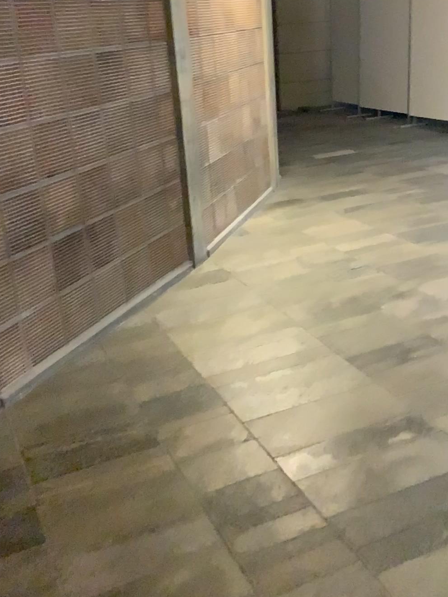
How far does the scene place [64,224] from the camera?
322cm

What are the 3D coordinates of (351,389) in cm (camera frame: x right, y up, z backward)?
(51, -37, -287)

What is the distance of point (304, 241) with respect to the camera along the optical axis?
15.3ft

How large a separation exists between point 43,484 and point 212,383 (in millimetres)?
833

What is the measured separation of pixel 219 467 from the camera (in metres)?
2.47

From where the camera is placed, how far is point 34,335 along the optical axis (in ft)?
10.2

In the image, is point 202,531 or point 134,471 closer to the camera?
point 202,531

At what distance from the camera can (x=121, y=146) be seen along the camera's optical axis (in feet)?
11.7

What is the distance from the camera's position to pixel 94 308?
11.6 ft

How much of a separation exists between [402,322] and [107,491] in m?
1.68

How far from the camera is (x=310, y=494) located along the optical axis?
2.30 metres

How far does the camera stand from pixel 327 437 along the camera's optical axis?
258 centimetres

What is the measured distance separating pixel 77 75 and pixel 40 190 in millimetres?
565

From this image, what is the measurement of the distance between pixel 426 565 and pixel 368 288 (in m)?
2.05

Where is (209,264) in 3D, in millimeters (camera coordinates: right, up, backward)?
(-87, 204, -4364)

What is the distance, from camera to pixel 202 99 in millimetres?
4438

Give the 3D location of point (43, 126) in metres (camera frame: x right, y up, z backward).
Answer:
(-0.75, 0.72, -3.02)

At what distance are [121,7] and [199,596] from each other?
2.67m

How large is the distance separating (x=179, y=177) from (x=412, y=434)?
219cm
